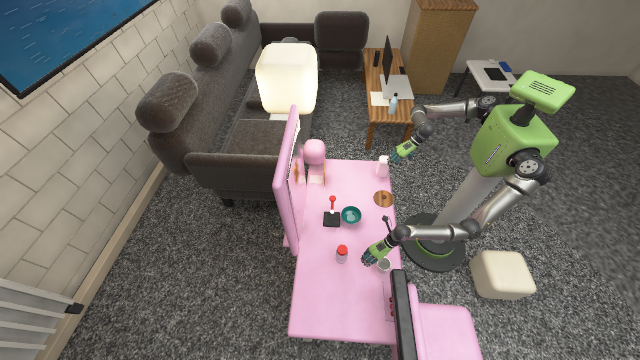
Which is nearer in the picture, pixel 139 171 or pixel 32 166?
pixel 32 166

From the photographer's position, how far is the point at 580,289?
190.3cm

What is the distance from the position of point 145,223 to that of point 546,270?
11.593 feet

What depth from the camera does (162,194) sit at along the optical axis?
2.530 metres

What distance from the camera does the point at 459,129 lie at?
305.9 cm

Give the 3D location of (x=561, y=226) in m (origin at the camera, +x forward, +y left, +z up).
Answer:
(2.231, -2.200, -0.424)

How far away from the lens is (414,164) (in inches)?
107.04

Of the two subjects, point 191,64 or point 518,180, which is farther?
point 191,64

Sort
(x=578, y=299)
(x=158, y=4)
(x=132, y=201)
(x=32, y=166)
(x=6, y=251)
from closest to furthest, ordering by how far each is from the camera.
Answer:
1. (x=6, y=251)
2. (x=32, y=166)
3. (x=578, y=299)
4. (x=132, y=201)
5. (x=158, y=4)

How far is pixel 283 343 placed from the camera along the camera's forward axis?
172.3 cm

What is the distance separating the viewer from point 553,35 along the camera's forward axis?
11.070 ft

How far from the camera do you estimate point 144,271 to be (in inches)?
80.64

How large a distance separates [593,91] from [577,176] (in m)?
1.953

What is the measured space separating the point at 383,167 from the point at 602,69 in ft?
15.311

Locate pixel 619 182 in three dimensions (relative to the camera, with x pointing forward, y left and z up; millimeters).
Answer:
(2519, -3081, -26)

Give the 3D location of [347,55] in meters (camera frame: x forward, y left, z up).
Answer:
(3.317, -0.372, 1.686)

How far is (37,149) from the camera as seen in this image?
1667 millimetres

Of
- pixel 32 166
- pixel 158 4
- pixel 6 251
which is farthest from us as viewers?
pixel 158 4

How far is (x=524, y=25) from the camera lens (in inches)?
130.13

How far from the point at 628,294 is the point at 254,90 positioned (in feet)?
11.863

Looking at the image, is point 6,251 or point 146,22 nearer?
point 6,251

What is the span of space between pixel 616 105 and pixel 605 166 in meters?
1.399

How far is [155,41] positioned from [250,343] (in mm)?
3131
